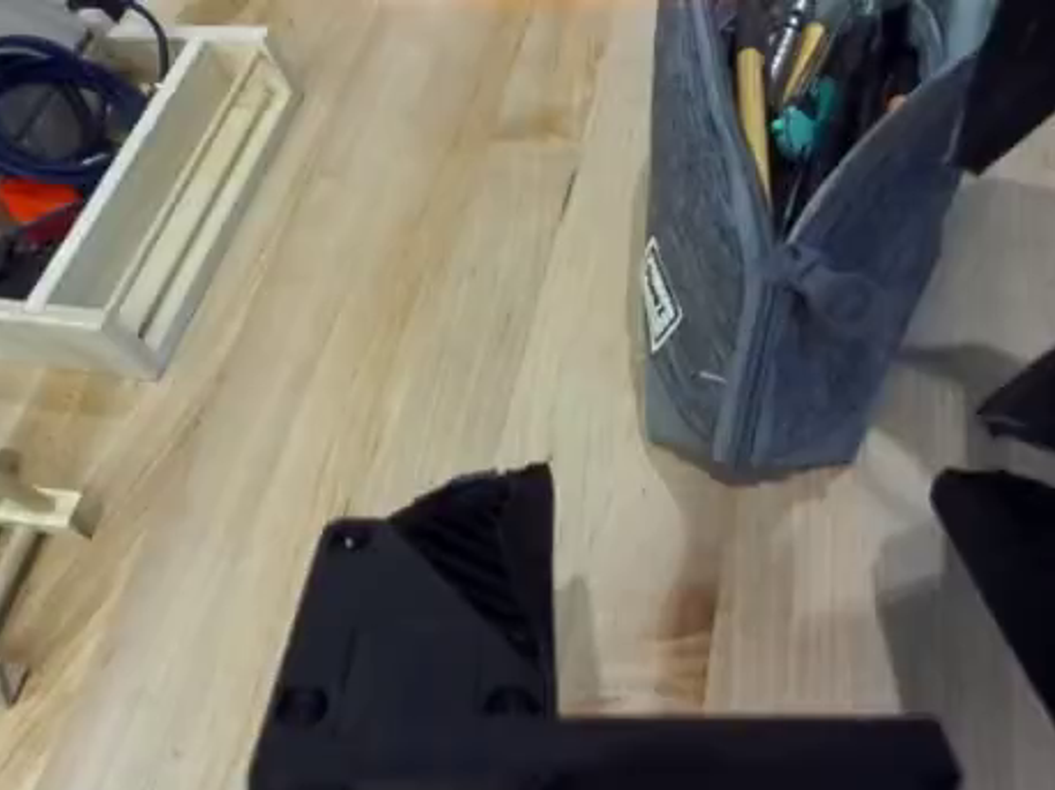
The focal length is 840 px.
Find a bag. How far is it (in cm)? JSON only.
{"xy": [775, 312], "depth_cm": 24.6}
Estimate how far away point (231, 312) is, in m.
0.389
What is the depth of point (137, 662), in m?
0.314
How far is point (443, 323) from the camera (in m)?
0.364
